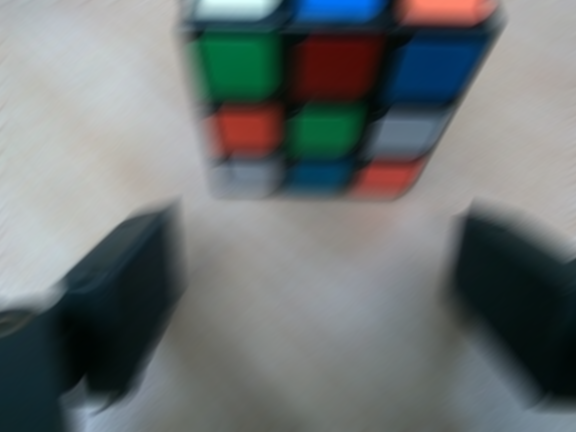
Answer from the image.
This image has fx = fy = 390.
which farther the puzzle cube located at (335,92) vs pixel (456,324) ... pixel (456,324)
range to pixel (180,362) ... 9.3 cm
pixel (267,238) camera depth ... 11.0 cm
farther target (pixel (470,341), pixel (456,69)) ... pixel (470,341)
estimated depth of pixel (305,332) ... 9.7 cm
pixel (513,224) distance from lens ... 8.0 cm
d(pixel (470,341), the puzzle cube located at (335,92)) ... 6.9 cm
